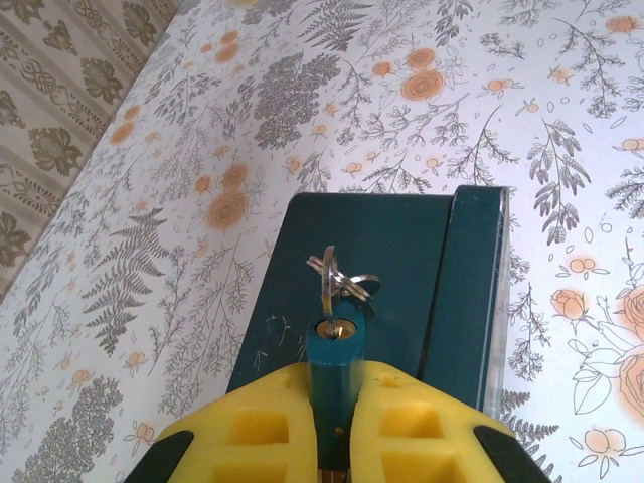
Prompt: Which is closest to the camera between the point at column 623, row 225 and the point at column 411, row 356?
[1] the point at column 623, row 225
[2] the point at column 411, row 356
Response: [2] the point at column 411, row 356

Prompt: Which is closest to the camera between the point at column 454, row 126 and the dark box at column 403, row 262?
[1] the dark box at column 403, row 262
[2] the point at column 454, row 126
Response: [1] the dark box at column 403, row 262

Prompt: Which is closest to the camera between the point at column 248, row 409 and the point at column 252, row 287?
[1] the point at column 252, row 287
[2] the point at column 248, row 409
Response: [2] the point at column 248, row 409

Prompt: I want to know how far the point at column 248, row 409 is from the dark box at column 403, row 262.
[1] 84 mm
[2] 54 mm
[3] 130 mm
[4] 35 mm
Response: [1] 84 mm

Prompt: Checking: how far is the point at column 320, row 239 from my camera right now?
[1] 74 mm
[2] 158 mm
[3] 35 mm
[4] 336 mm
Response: [2] 158 mm

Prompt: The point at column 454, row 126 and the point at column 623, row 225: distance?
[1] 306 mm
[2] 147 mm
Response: [2] 147 mm

